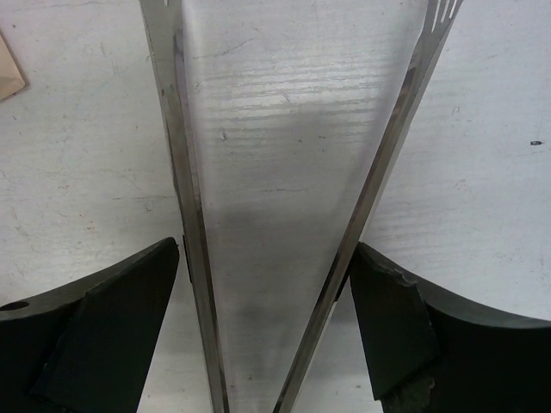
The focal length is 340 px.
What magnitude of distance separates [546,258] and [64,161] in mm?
217

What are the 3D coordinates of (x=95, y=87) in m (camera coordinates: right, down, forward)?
(-0.076, -0.053, 0.141)

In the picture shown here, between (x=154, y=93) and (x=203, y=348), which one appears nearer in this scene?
(x=154, y=93)

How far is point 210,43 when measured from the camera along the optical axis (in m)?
0.135

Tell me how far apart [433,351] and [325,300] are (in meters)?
0.088

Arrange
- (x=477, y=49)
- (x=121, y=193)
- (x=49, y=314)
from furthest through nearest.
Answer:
(x=121, y=193) > (x=477, y=49) > (x=49, y=314)

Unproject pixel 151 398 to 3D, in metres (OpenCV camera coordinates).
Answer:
(-0.065, 0.098, 0.175)

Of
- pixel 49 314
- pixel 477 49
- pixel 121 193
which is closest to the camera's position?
pixel 49 314

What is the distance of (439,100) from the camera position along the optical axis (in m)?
0.134

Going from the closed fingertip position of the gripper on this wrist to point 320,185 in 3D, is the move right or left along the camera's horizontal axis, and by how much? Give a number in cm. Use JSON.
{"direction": "right", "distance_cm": 2.6}

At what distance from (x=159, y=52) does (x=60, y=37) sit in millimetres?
42

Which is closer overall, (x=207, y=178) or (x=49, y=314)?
(x=49, y=314)

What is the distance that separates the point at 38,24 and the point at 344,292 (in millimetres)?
174

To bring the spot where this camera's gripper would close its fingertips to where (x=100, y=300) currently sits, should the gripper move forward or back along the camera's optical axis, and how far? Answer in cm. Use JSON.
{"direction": "back", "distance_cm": 6.3}

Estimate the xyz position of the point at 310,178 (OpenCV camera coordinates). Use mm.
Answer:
(15, -14, 144)

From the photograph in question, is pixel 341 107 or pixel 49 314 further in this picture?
pixel 341 107

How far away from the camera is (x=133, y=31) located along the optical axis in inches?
5.34

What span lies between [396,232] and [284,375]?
0.089m

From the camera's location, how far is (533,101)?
13.2 centimetres

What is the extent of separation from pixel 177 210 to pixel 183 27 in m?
0.076

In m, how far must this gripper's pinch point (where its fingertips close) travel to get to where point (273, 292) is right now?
0.023

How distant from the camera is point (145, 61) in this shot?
5.43 inches

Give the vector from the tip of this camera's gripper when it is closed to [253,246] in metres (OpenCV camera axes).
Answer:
(-0.004, -0.001, 0.003)

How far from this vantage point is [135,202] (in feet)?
0.497

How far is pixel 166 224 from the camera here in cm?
15.3

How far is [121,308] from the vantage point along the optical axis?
0.322 ft

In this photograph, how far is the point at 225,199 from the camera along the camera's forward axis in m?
0.149
